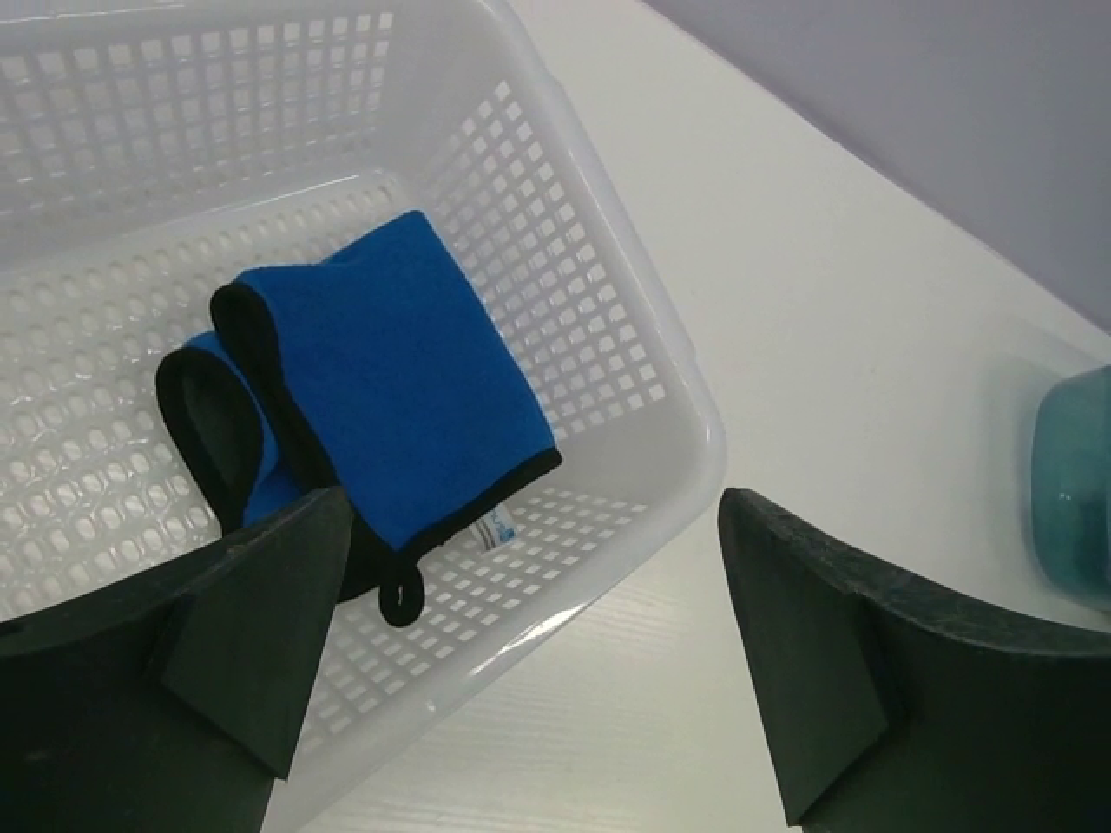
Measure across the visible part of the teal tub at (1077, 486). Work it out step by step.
Actual span: about 19.2 cm
Edges: (1070, 379), (1070, 596)
Span in pixels = 596 - 379 = 217 px
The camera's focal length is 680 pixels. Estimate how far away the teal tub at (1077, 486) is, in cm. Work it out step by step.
Distance = focal length * actual span / span in pixels = 680 * 19.2 / 217 = 60.2 cm
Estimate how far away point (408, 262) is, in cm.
32.9
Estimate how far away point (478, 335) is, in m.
0.335
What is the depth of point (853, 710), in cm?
8.3
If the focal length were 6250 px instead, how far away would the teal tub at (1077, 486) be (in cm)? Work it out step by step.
Distance = focal length * actual span / span in pixels = 6250 * 19.2 / 217 = 553.0 cm
